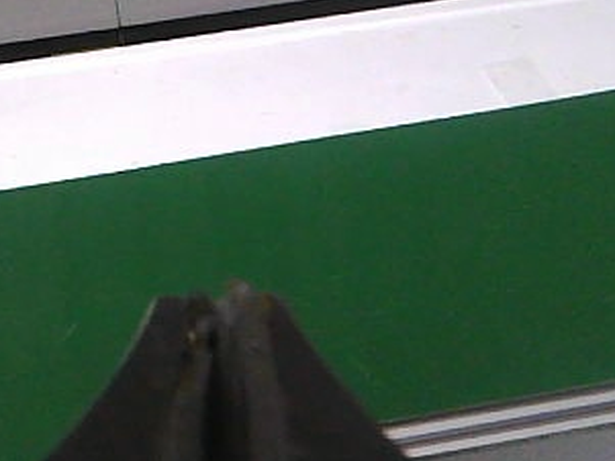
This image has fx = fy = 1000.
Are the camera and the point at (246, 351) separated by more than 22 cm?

no

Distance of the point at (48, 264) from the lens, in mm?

400 mm

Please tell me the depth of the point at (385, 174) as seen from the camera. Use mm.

435 mm

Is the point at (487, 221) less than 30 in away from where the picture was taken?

yes

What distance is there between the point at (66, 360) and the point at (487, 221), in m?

0.175 m

